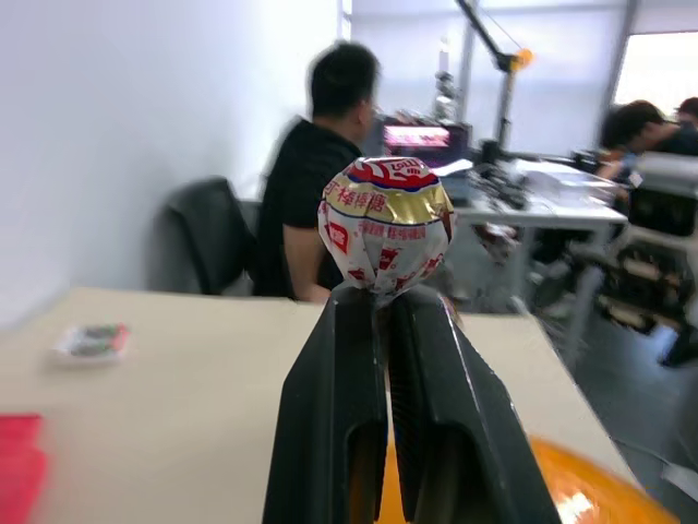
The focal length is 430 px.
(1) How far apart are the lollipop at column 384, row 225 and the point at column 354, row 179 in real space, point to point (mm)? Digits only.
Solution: 14
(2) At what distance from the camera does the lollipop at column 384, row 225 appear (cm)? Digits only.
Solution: 8
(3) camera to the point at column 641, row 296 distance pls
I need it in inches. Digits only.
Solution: 11
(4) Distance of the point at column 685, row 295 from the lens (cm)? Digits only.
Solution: 26
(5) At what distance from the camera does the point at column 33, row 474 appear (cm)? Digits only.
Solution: 36
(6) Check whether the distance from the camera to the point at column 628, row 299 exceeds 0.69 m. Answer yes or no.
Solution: No
